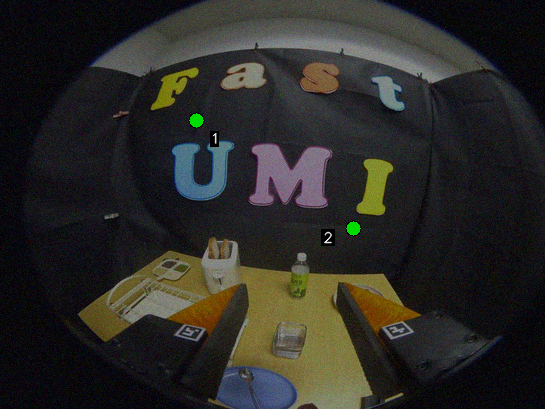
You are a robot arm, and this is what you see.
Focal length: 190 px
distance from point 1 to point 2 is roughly 99.4 cm
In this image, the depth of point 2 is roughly 81.6 cm.
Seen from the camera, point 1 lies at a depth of 80.6 cm.
